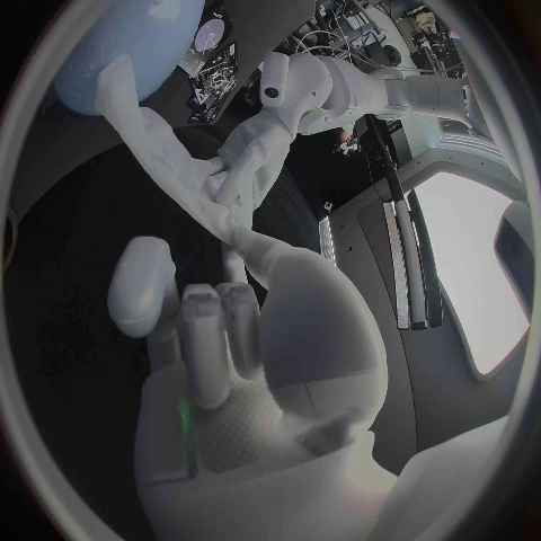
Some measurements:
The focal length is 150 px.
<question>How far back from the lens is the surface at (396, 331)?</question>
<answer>The depth is 1.016 m.</answer>
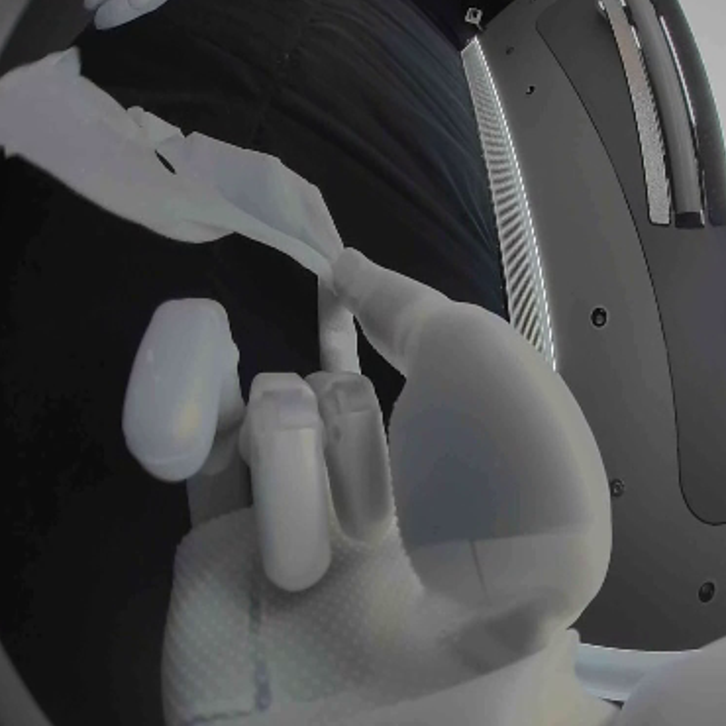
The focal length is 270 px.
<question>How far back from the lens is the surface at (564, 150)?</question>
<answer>The depth is 1.064 m.</answer>
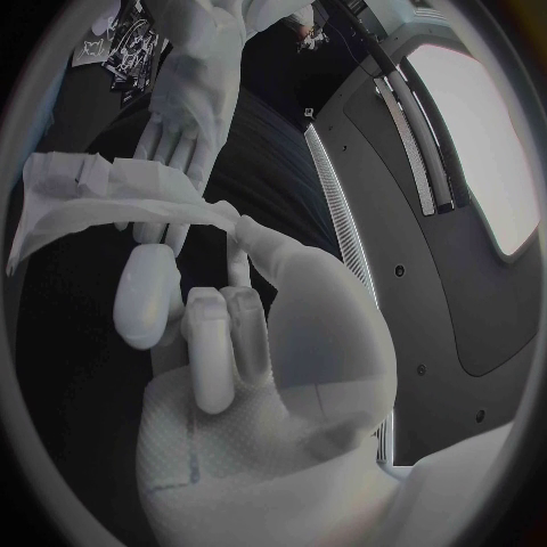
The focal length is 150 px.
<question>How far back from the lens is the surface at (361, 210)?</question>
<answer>The depth is 1.359 m.</answer>
